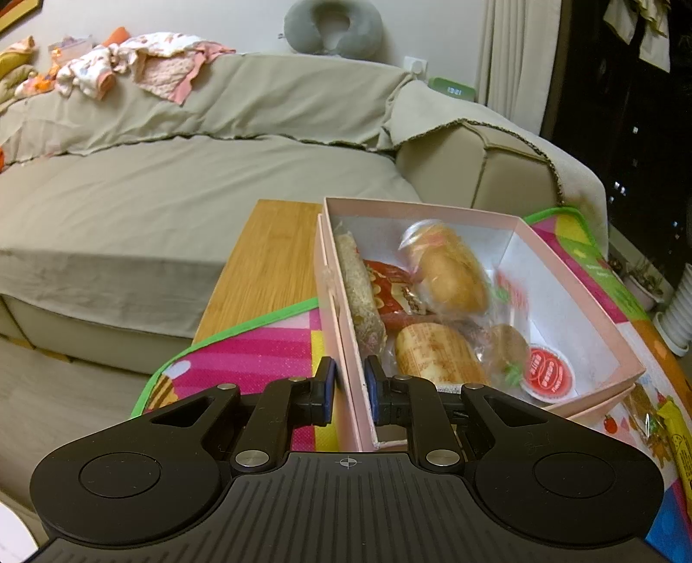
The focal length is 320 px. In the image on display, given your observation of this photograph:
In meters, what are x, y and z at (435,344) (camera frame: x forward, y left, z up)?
(0.177, -0.050, -0.034)

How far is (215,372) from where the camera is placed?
181 mm

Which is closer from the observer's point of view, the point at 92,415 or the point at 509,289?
the point at 509,289

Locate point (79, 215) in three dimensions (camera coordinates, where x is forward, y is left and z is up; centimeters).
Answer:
(45.5, 52.1, 13.7)

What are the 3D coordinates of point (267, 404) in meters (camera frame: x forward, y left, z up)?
(0.079, 0.021, -0.031)

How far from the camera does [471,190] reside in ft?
1.40

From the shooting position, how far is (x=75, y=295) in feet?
1.50

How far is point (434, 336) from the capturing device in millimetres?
183

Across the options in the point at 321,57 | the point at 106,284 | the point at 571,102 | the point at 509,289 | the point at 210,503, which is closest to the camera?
the point at 210,503

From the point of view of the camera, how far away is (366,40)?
31.97 inches

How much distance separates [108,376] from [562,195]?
1009mm

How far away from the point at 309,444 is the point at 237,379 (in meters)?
0.06

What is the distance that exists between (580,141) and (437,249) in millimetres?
873

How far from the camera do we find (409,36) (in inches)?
35.07

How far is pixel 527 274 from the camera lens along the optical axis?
0.829 ft

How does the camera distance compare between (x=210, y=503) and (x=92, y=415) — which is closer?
(x=210, y=503)

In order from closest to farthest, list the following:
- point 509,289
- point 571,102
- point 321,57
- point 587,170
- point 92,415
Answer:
1. point 509,289
2. point 587,170
3. point 92,415
4. point 571,102
5. point 321,57

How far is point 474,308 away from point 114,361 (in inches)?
29.12

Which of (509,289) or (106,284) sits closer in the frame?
(509,289)

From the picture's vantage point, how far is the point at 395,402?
9.1 cm

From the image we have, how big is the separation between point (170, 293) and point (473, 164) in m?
0.50

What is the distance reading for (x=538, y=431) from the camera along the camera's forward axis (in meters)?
0.06
